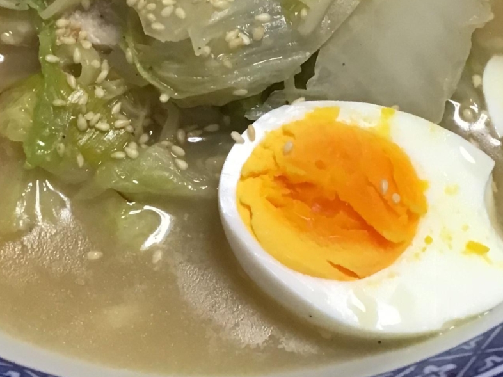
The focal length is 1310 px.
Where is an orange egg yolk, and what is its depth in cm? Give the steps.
Position in the image: (330, 196)
Opposite edges: (242, 171), (417, 222)
Apparent size = √((417 − 242)² + (222 − 171)²) = 182 px
Real size ≈ 3.1 cm
Depth = focal length × real size / apparent size = 1310 × 3.1 / 182 = 22.3 cm
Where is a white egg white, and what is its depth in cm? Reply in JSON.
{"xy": [423, 262], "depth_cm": 22.0}
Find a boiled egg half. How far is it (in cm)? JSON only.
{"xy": [367, 218], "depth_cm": 22.2}
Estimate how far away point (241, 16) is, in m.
0.238
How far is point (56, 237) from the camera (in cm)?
24.6
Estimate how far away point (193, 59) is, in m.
0.238
